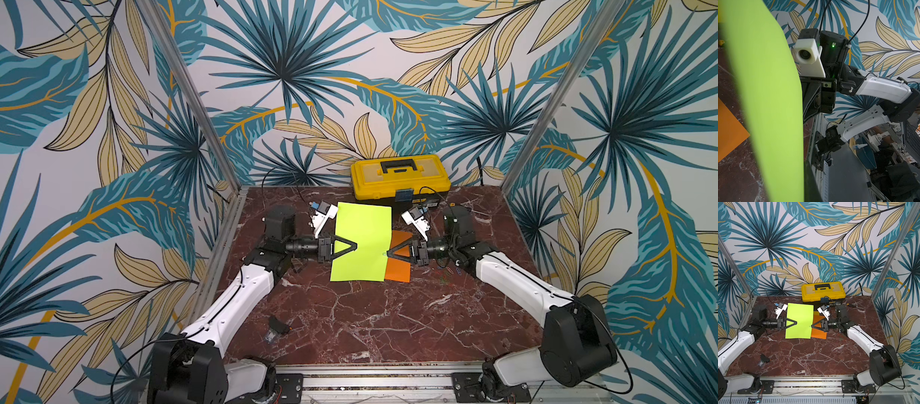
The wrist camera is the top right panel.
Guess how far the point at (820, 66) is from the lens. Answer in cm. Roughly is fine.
21 cm
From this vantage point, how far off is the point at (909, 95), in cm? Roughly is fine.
39 cm
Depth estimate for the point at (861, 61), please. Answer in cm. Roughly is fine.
70 cm
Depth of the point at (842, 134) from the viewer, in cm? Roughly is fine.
51 cm
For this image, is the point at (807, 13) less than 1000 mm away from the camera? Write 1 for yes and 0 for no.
1
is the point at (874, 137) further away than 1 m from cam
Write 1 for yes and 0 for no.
1
